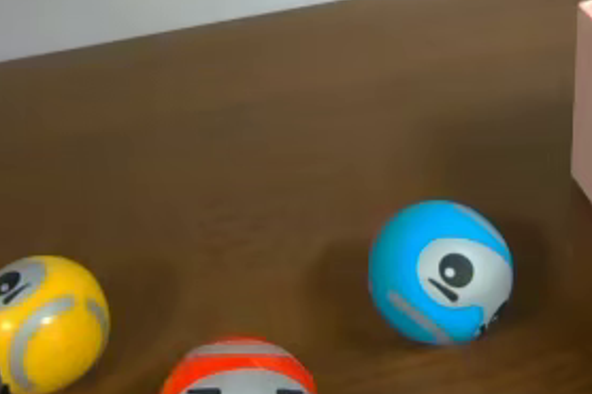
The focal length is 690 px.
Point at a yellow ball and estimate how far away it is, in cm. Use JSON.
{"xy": [39, 305], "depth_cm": 27.6}
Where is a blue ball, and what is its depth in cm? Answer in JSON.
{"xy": [441, 269], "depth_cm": 26.3}
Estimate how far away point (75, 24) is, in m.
0.606
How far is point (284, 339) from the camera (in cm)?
31.1
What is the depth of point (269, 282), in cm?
34.3
